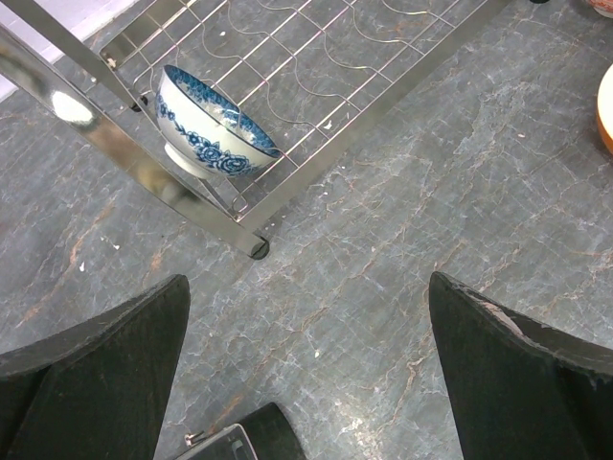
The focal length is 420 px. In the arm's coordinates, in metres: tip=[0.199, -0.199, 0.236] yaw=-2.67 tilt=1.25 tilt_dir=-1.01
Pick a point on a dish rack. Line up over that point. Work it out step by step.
Dish rack: pixel (316, 62)
Going straight down, the gripper lands at: (381, 340)
Error right in the picture ~ -0.051 m
Error up in the picture ~ 0.299 m
Picture right, in the arm's axes = (cos(yaw), sin(yaw)) = (cos(-2.67), sin(-2.67)) = (-0.891, -0.454)
Picture up, in the arm's axes = (-sin(yaw), cos(yaw)) = (0.454, -0.891)
Move = error right * picture right + error up * picture up = -0.051 * (-0.891, -0.454) + 0.299 * (0.454, -0.891) = (0.181, -0.243) m
Target = tip + move = (0.199, -0.199) + (0.181, -0.243) = (0.380, -0.442) m
Length of the move = sqrt(0.181**2 + (-0.243)**2) = 0.303 m
Lined up already (within 0.02 m)? 0.303 >= 0.02, so no
